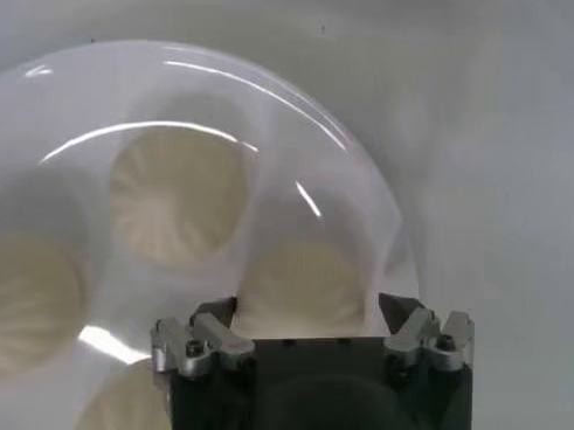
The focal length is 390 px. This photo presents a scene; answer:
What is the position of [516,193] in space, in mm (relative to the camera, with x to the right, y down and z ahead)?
(169, -16, 276)

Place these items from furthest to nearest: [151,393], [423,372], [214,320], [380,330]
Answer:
[380,330] > [151,393] > [214,320] > [423,372]

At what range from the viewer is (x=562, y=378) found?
26.8 cm

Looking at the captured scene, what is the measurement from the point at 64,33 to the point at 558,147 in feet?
1.17

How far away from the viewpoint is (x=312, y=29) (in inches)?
10.66

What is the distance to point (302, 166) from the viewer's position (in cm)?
24.9

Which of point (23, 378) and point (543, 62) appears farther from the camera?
point (543, 62)

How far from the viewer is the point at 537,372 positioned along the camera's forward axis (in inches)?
10.48

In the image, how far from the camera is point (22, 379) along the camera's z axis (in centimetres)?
22.8

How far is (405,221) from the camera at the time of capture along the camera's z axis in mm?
266

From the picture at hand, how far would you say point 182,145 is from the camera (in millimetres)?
242

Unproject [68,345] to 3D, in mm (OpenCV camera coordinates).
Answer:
(-131, 78, 231)

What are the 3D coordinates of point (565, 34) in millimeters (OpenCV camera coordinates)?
(216, -140, 291)

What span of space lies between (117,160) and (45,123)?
0.145 feet

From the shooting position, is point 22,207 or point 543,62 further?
point 543,62

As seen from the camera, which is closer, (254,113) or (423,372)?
(423,372)

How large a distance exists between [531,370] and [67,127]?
13.71 inches

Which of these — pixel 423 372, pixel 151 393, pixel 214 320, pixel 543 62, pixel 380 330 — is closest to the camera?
pixel 423 372

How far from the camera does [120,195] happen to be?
239 mm

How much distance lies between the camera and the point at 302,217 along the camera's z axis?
25.2cm

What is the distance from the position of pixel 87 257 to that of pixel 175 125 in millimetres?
97

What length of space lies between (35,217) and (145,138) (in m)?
0.08

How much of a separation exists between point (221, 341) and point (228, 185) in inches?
4.62
